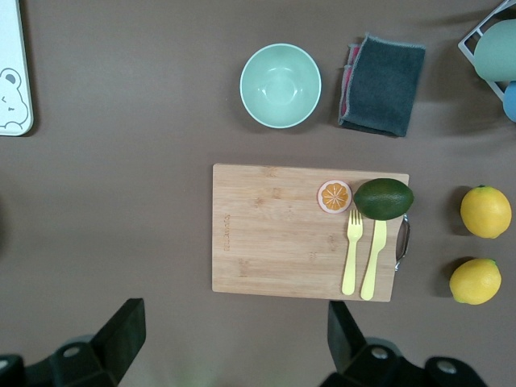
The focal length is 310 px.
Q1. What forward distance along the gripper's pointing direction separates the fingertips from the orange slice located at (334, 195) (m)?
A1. Roughly 0.364 metres.

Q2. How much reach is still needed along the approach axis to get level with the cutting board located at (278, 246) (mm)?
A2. That'd be 383 millimetres.

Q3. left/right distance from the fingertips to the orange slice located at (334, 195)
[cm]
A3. It's 13.9 centimetres to the right.

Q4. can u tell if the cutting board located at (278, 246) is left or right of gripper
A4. Right, I think.

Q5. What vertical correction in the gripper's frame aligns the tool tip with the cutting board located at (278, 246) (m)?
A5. Move 0.076 metres down.

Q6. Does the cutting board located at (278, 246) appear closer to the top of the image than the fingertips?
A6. Yes.

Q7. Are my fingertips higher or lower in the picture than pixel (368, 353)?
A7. In the picture, the fingertips appear higher than pixel (368, 353).

